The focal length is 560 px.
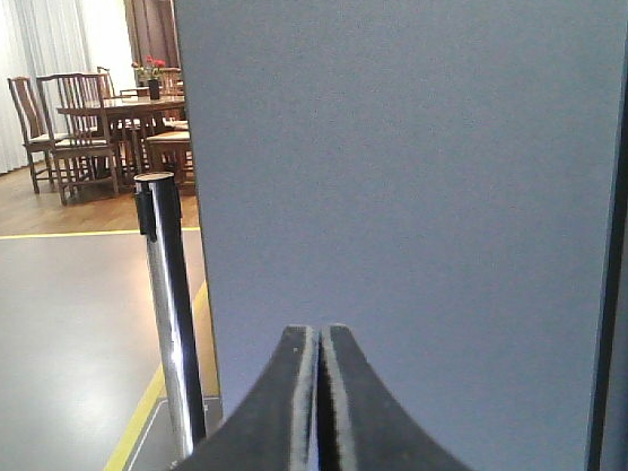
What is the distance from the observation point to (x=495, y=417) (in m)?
0.579

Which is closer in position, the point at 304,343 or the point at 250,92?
the point at 304,343

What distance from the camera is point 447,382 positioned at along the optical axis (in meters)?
0.567

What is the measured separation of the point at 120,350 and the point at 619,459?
6.232 feet

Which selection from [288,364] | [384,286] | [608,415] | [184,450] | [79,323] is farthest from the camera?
[79,323]

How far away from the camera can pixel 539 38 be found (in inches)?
17.94

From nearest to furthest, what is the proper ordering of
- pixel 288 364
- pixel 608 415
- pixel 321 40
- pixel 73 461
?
pixel 288 364 → pixel 321 40 → pixel 608 415 → pixel 73 461

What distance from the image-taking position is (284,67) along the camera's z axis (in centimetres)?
47.1

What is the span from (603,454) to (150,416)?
143.3cm

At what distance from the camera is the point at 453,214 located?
511 millimetres

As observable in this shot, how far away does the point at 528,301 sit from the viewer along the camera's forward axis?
53.7 cm

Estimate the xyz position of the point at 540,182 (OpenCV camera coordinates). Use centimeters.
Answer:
(20.3, -4.8, 49.8)

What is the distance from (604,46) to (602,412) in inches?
14.57

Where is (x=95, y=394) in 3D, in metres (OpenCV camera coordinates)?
(-0.727, 0.531, 1.886)

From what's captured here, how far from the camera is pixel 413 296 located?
21.17 inches

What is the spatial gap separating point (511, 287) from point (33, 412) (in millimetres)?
1771

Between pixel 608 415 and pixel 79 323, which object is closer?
pixel 608 415

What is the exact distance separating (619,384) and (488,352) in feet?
0.480

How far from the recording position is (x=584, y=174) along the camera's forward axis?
19.45 inches

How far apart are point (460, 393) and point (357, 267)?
175 mm

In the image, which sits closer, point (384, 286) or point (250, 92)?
point (250, 92)

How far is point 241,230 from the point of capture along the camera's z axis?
0.518 meters

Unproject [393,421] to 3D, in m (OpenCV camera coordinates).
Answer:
(0.011, 0.027, 0.080)
